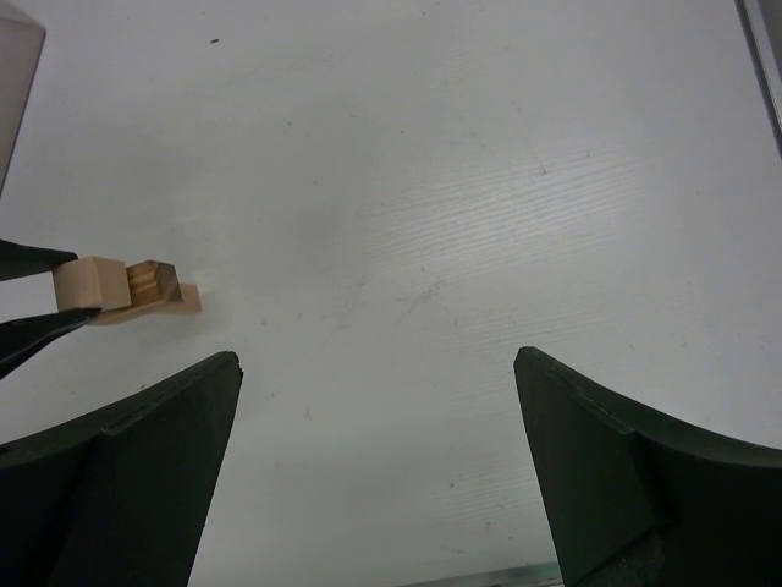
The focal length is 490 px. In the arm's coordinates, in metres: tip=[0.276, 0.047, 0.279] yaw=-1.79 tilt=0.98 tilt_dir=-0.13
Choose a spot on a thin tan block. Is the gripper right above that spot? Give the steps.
Thin tan block: pixel (91, 281)
Going straight down, the gripper lands at: (430, 349)
Error right in the image: about -0.198 m
Error up in the image: about 0.044 m
Image right, in the arm's axes = (cos(yaw), sin(yaw)) = (cos(-1.79), sin(-1.79)) = (-0.217, -0.976)
Image up, in the arm's axes = (-sin(yaw), cos(yaw)) = (0.976, -0.217)
Move = error right * image right + error up * image up = -0.198 * (-0.217, -0.976) + 0.044 * (0.976, -0.217) = (0.086, 0.184) m
New position = tip + move = (0.276, 0.047) + (0.086, 0.184) = (0.362, 0.231) m
Length of the move = sqrt(0.086^2 + 0.184^2) = 0.203 m
Lined up (within 0.02 m)? 0.203 >= 0.02, so no
